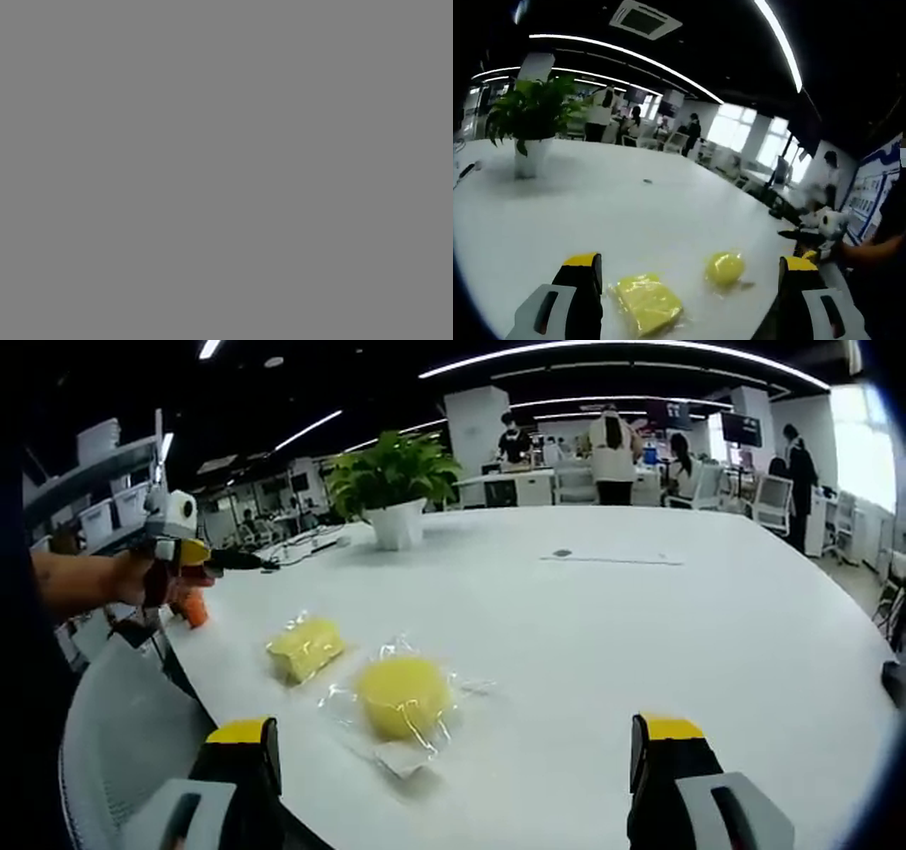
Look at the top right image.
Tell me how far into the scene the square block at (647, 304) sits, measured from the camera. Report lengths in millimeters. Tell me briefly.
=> The square block at (647, 304) lies at roughly 146 millimeters from the camera.
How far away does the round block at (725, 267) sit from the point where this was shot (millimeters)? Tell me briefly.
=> The round block at (725, 267) lies at roughly 259 millimeters from the camera.
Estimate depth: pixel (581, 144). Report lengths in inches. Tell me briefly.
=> Pixel (581, 144) lies at roughly 31 inches from the camera.
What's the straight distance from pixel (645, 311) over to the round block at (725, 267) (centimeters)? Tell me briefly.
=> Going straight from pixel (645, 311) to the round block at (725, 267) covers 18 centimeters.
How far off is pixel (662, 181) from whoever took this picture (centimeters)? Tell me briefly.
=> Pixel (662, 181) lies at roughly 70 centimeters from the camera.
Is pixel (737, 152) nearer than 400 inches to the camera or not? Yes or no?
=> Yes
